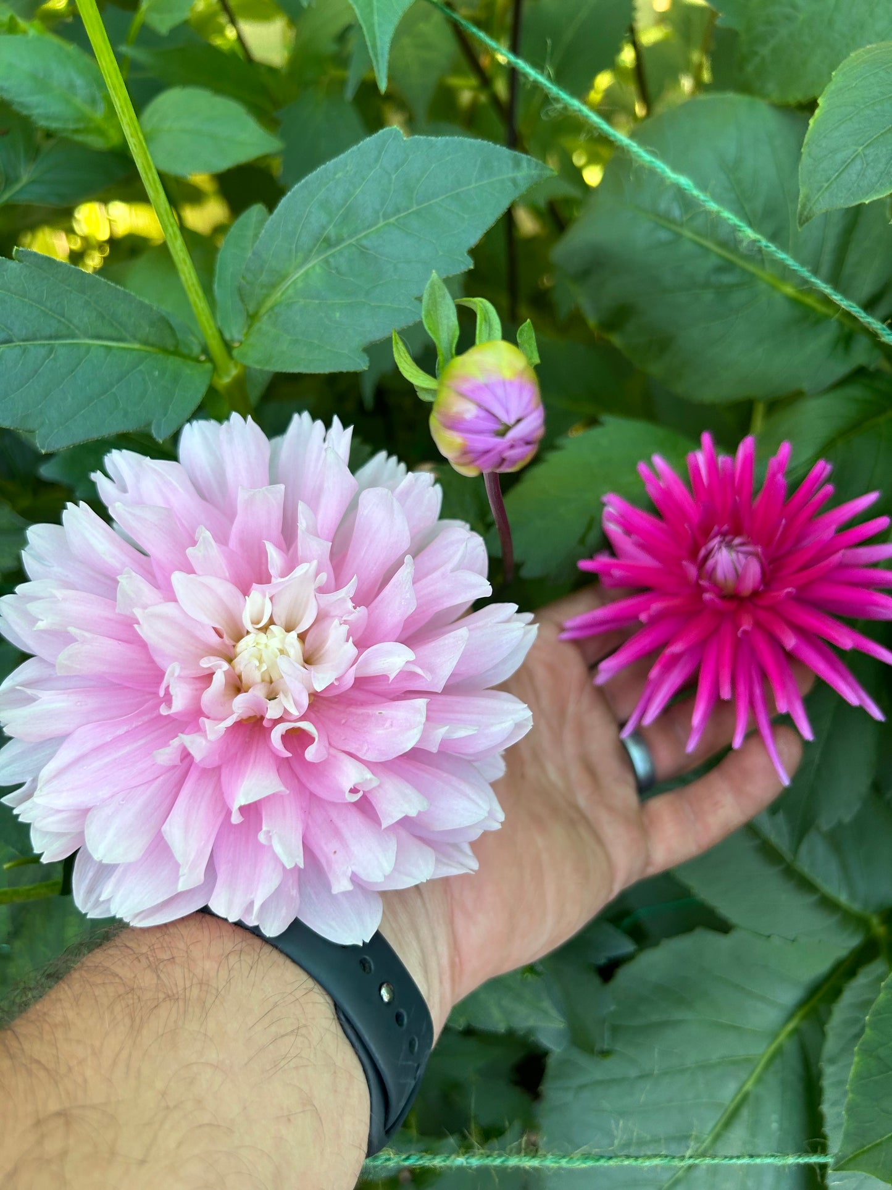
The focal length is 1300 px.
> Could you work out the distance between the green leaf near (366, 231) and the black watch strap near (369, 1015)? Use inches. Roughly is fine. Number only.
9
> Distance of the green leaf near (366, 231) from the lens? Use inches. Roughly is fine. Number only.
14
> Do you know how wide the black watch strap near (369, 1015) is? Use inches. Roughly is fine. Number only.
1
